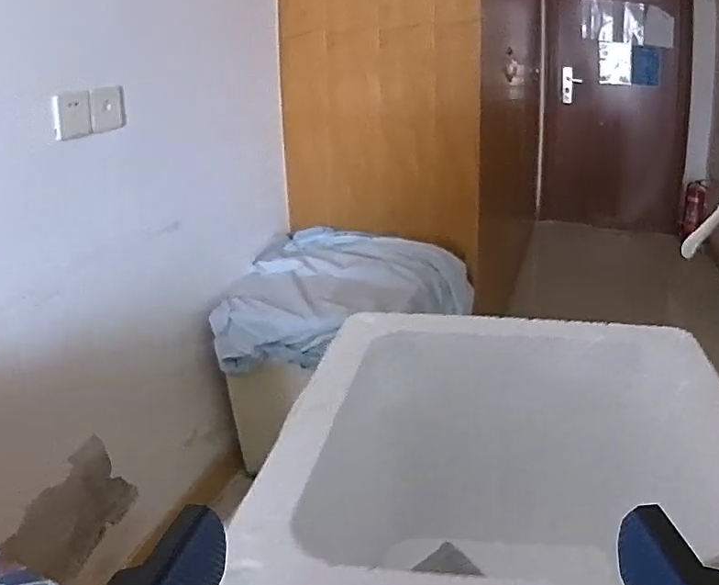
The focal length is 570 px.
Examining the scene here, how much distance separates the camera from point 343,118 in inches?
61.57

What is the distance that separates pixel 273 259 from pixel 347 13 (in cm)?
72.4

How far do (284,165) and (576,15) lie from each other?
2714 millimetres

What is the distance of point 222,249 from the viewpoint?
4.662ft

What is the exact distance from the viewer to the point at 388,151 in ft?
5.118

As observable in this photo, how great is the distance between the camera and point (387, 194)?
1.606 meters

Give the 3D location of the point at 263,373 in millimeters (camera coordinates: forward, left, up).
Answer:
(1325, 230, -189)

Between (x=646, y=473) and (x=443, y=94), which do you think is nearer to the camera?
(x=646, y=473)

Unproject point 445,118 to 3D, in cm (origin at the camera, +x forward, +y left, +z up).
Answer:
(146.9, -22.2, 47.2)

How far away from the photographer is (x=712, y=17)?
2.895 m

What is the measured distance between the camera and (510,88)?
1.991 meters

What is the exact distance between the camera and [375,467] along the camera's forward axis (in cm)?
25.4

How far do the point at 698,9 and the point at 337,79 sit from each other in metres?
2.951

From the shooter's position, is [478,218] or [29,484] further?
[478,218]

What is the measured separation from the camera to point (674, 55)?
3.100 meters

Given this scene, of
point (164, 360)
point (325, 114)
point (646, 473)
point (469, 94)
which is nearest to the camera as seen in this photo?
point (646, 473)

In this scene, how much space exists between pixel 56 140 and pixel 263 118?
72.6 cm
